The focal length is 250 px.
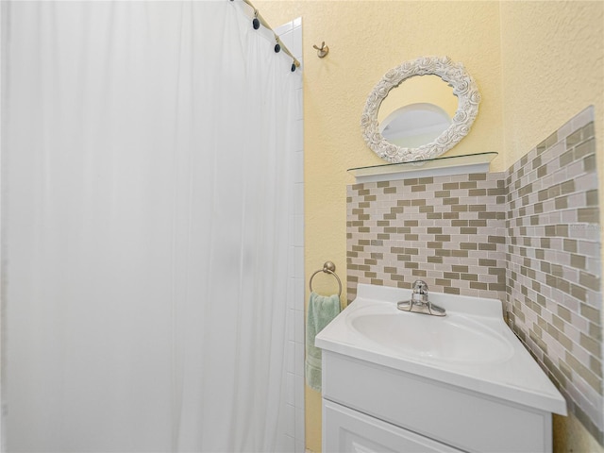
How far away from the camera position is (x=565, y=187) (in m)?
0.54

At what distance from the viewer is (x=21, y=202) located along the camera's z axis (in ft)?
1.52

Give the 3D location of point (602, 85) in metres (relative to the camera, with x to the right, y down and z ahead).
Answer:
(0.52, -0.24, 0.43)

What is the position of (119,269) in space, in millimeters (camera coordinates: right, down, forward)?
(-443, 104, 601)

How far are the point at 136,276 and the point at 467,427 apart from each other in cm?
88

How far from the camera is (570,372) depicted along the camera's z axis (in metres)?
0.51

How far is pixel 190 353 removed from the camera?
30.6 inches

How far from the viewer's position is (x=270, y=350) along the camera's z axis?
1119mm

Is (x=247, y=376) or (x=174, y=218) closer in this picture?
(x=174, y=218)

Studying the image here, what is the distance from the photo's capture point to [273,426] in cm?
116

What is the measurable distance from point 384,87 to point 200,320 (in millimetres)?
1228

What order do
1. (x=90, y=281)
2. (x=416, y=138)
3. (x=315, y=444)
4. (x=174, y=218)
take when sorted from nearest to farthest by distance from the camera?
(x=90, y=281) → (x=174, y=218) → (x=416, y=138) → (x=315, y=444)

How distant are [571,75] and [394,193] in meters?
0.64

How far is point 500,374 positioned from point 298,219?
1000mm

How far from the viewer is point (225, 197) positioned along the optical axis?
0.90 meters

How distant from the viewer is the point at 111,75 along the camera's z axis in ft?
1.92

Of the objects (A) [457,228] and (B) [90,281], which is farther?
(A) [457,228]

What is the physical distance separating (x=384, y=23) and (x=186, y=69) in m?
0.97

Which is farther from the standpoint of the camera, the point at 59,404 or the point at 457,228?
the point at 457,228

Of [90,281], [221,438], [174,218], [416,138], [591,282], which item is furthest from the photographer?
[416,138]

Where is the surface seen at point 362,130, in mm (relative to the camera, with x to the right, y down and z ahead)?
(292, -460, 1189)

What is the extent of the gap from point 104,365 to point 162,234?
13.0 inches

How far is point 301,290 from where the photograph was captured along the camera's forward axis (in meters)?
1.37
